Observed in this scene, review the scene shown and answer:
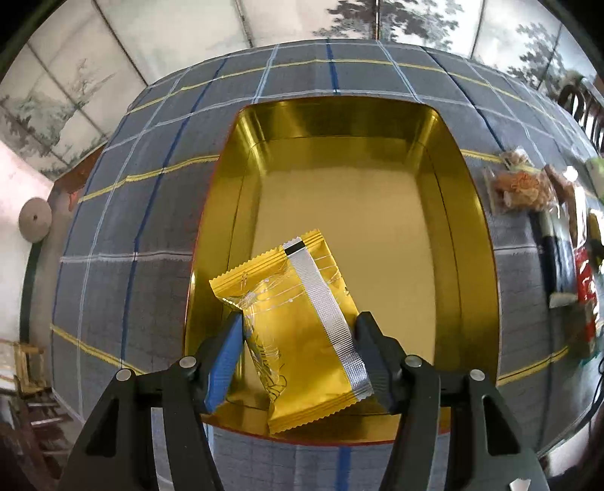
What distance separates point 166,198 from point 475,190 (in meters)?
0.270

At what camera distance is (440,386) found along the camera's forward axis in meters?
0.057

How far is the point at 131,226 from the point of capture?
20.6 cm

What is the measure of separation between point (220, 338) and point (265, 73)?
368mm

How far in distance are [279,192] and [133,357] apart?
20.2cm

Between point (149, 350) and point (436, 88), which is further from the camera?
point (436, 88)

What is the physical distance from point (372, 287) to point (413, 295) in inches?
1.22

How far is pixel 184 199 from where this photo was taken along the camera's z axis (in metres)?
0.204

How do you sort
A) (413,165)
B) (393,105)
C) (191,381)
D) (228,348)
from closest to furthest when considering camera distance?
(191,381)
(228,348)
(393,105)
(413,165)

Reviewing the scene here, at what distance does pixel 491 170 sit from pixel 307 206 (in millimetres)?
204

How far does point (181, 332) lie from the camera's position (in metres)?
0.160

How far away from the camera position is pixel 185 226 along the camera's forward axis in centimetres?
19.3

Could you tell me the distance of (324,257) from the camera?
0.432 feet

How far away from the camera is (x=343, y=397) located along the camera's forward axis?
96 millimetres

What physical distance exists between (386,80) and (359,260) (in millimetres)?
268

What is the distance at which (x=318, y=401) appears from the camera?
0.313ft

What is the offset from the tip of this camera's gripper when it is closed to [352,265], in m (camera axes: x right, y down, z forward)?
(0.036, -0.029, 0.032)

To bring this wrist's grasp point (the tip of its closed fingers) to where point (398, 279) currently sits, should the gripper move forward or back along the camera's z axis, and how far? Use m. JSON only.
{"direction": "forward", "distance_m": 0.024}

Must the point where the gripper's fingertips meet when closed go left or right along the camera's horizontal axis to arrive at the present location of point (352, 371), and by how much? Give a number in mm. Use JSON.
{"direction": "right", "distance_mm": 25}

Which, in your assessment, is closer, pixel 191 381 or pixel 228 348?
pixel 191 381

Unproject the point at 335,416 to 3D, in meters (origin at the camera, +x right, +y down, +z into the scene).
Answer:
(0.023, 0.104, 0.125)

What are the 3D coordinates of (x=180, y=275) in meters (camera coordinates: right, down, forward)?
(-0.102, 0.015, 0.177)

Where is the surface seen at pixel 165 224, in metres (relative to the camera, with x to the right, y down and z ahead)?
(-0.131, -0.031, 0.197)

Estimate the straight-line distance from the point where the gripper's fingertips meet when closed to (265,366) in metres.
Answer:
0.036

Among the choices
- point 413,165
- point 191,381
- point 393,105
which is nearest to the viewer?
point 191,381

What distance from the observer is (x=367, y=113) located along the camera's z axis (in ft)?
0.556

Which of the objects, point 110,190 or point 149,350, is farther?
point 110,190
